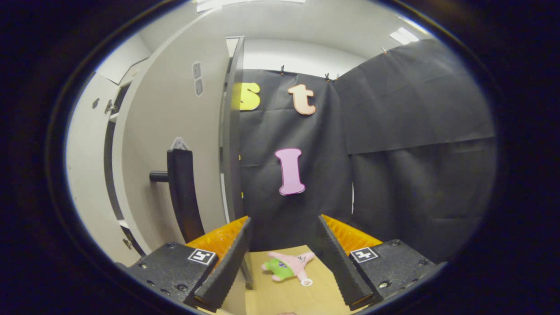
Question: How much larger is the depth of the spot at pixel (253, 82) than that of the spot at pixel (377, 155), in inches?
Answer: 6.9

Question: camera distance: the spot at pixel (242, 101) less than the spot at pixel (333, 85)? Write 1 for yes and 0 for no.
Answer: 1

Question: How far apart are the spot at pixel (302, 139) and the spot at pixel (242, 101) in real space, point to point, in inches?
Answer: 18.9

Question: How far do you reckon the spot at pixel (377, 155) is from the spot at pixel (333, 85), in inches?
Answer: 28.5

Question: What's the camera's distance to the spot at pixel (310, 238), in inches?
Answer: 33.2

